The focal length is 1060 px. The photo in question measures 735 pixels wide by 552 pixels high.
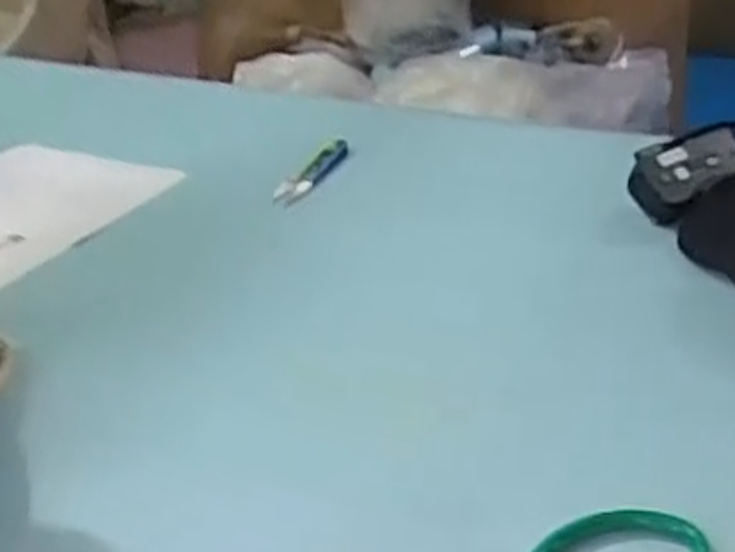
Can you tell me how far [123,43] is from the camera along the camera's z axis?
2.028 m

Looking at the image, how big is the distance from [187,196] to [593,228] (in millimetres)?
320

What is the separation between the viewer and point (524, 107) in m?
1.676

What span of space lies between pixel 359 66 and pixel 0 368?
1.248 m

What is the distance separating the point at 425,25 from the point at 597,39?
34.1 cm

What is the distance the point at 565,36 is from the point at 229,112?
83.0 centimetres

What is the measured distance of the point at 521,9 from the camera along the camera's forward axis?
1.807 metres

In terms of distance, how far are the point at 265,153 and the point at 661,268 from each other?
2.177 ft

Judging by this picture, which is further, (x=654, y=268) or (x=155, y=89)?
(x=155, y=89)

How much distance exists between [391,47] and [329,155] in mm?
907

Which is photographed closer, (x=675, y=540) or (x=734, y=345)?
(x=675, y=540)

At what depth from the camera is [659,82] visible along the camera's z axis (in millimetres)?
1740

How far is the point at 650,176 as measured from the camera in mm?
767

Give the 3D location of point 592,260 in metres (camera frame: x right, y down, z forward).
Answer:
(0.166, -0.012, 0.774)

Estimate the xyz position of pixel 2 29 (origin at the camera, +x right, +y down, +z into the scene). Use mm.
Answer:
(-641, -432, 1989)

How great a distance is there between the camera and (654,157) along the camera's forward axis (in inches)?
30.79

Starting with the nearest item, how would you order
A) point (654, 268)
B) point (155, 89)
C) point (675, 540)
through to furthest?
point (675, 540) → point (654, 268) → point (155, 89)

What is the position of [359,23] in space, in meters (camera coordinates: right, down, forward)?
(-0.010, -0.415, 1.805)

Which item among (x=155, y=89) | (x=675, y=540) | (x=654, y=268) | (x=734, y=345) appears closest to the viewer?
(x=675, y=540)

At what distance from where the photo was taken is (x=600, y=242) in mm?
769

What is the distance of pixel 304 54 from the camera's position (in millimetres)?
1865

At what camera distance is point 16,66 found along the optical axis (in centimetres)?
134.9
